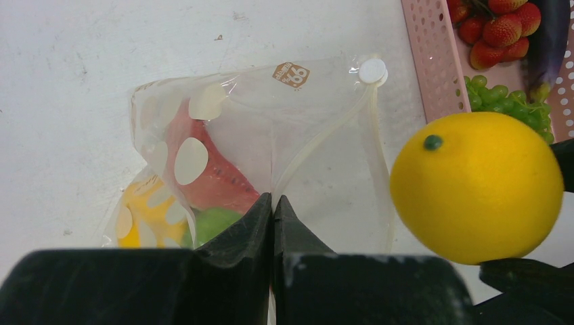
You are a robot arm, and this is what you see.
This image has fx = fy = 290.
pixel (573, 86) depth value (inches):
15.3
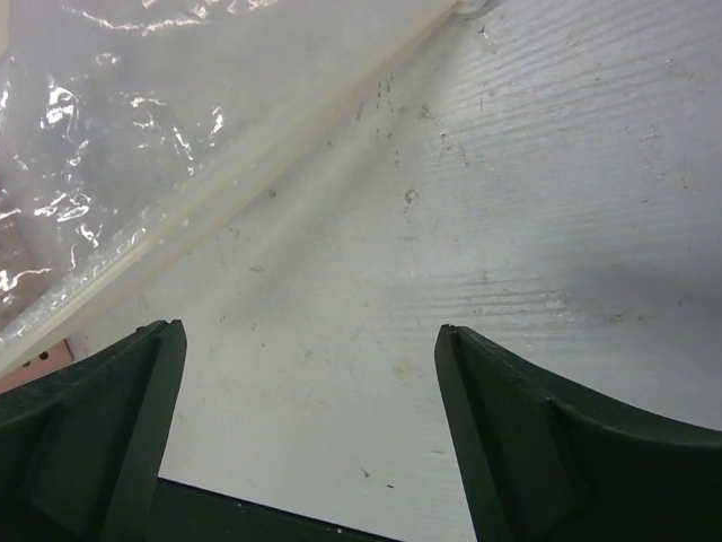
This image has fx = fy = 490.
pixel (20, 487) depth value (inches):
2.5
